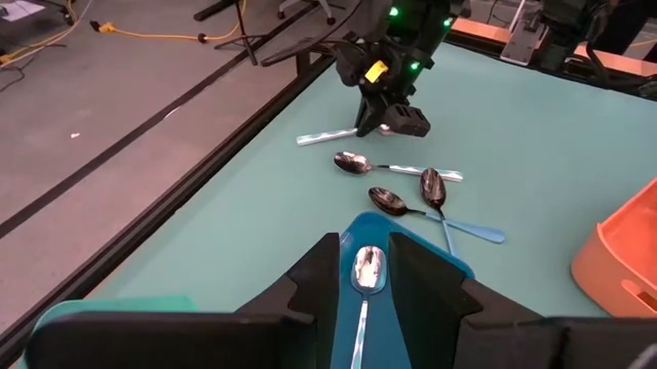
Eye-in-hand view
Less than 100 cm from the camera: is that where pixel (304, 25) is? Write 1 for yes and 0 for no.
0
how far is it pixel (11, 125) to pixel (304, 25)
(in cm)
I'd say 211.9 cm.
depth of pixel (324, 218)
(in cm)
Estimated at 42.1 cm.
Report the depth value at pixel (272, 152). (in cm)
It's roughly 49.5 cm from the lens.
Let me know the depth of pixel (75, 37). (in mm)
The depth is 2658 mm.
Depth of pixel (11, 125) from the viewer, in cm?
About 196.6 cm from the camera.
